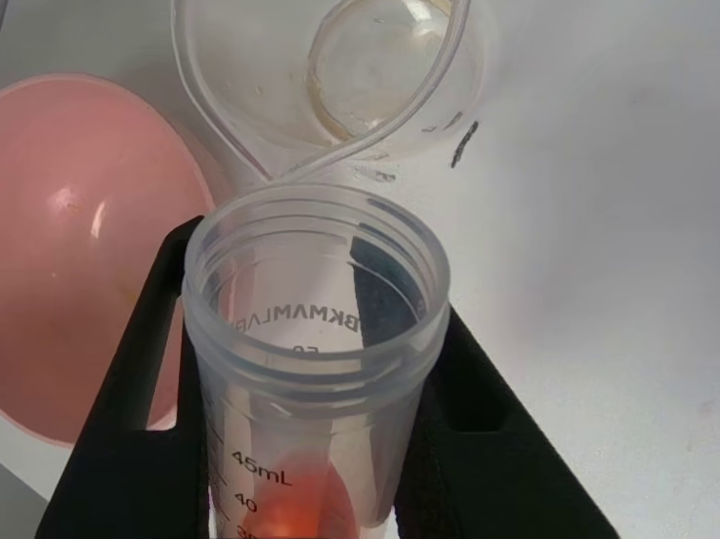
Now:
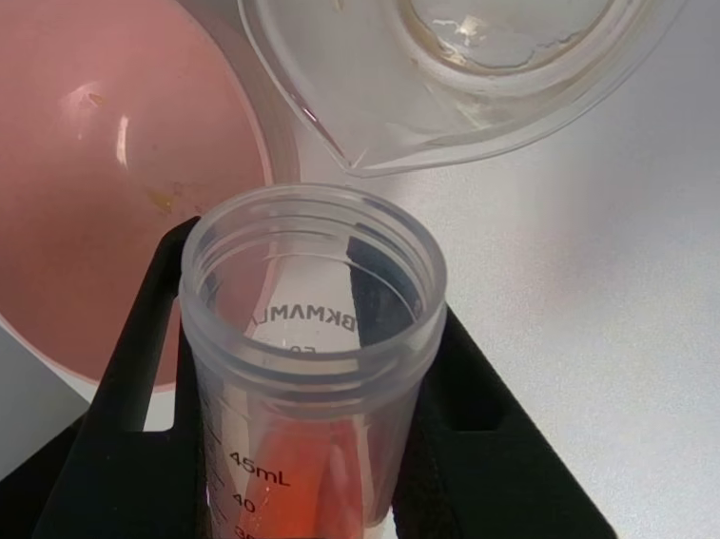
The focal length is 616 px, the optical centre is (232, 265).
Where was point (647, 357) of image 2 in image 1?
[568, 371]
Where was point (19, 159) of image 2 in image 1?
[7, 261]
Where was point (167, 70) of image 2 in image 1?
[134, 178]
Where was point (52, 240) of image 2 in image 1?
[36, 332]
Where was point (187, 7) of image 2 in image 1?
[147, 101]
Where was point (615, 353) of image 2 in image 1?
[541, 371]
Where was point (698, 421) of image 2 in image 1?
[625, 424]
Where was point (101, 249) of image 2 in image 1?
[80, 340]
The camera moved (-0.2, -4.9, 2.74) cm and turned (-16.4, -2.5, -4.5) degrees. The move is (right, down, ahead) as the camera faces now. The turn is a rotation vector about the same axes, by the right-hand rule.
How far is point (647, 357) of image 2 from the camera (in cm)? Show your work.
Match in image 1: (568, 371)
Lens distortion: small
With the camera's turn undone = (568, 371) rotated by (16.4, 2.5, 4.5) degrees = (596, 221)
Disparity in y = 221 - 357 = -136 px
Pixels from centre = 221 - 265 = -44 px
Depth = (focal length × move down - pixels from centre × move ahead) / disparity = (616 × (-4.9) - (-44) × 2.74) / (-136) = (-3018.4 - (-120.56)) / (-136) = -2897.84 / (-136) = 21.3 cm
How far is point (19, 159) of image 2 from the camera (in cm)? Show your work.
Match in image 1: (7, 261)
Lens distortion: small
With the camera's turn undone = (7, 261) rotated by (16.4, 2.5, 4.5) degrees = (35, 63)
Disparity in y = 63 - 159 = -96 px
Pixels from centre = 63 - 265 = -202 px
Depth = (focal length × move down - pixels from centre × move ahead) / disparity = (616 × (-4.9) - (-202) × 2.74) / (-96) = (-3018.4 - (-553.48)) / (-96) = -2464.92 / (-96) = 25.7 cm
